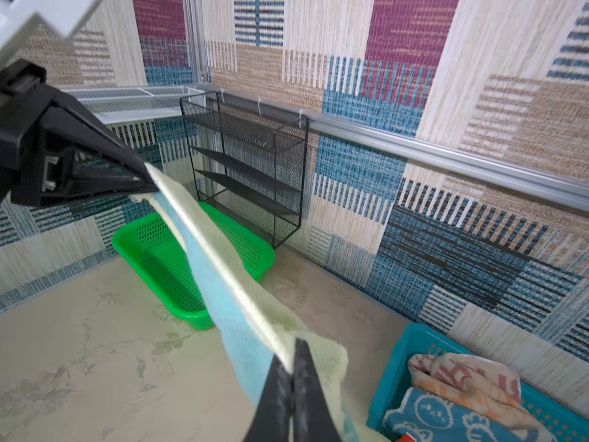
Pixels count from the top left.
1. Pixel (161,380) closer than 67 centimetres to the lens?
yes
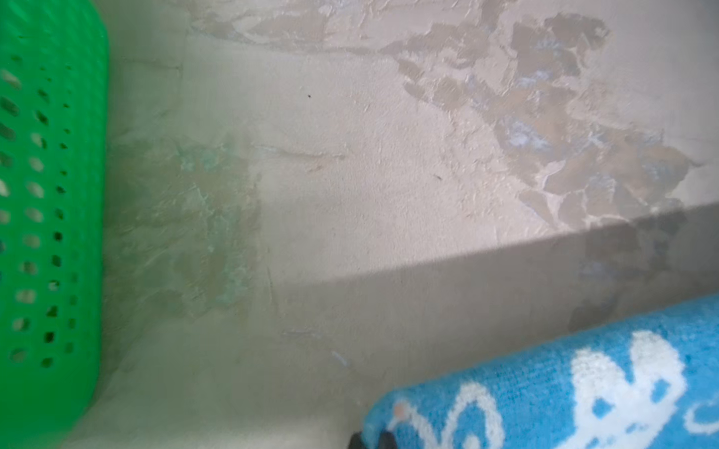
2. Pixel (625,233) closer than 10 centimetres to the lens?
no
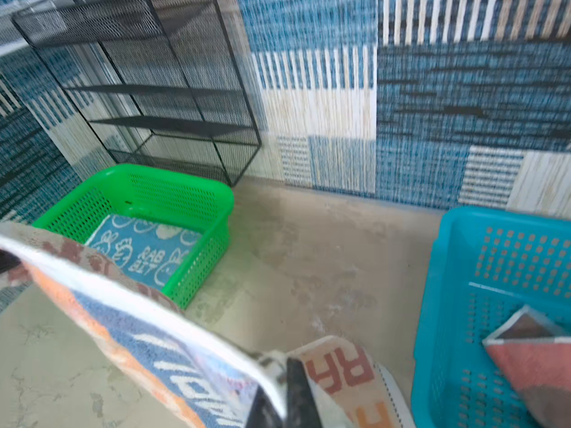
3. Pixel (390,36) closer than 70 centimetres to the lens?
yes
